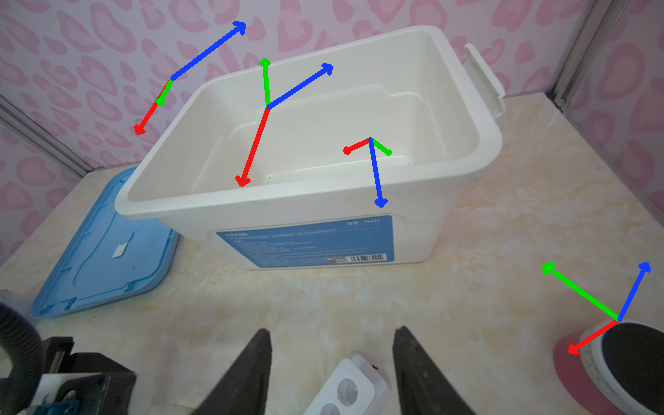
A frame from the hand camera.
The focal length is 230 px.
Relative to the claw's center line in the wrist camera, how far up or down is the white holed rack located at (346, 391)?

down by 130 millimetres

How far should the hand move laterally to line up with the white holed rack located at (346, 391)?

right by 15 millimetres

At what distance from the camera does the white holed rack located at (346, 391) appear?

196 millimetres

